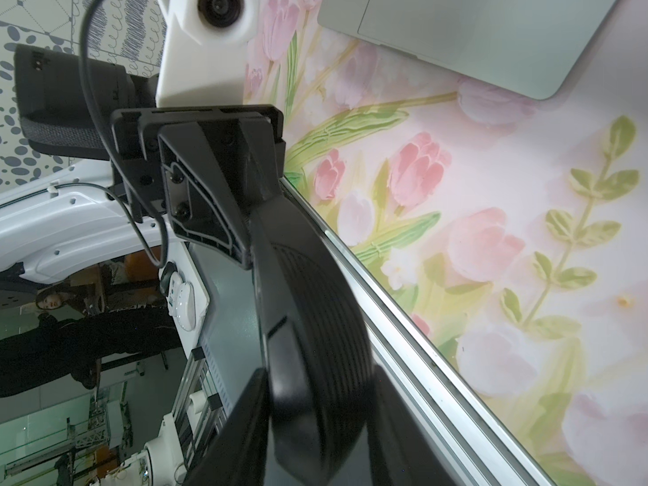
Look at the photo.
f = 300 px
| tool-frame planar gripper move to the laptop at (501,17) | right 151mm, then up 113mm |
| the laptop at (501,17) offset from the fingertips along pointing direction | 225mm |
